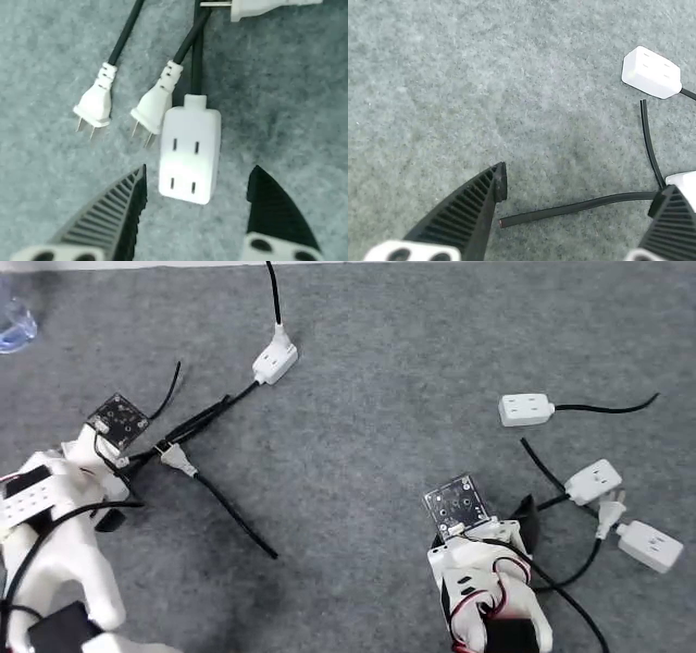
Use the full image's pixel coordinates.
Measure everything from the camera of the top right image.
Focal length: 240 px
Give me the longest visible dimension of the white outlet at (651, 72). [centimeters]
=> 5.5 centimeters
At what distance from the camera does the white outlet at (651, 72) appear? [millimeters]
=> 207 millimeters
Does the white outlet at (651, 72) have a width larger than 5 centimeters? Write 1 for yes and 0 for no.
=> 0
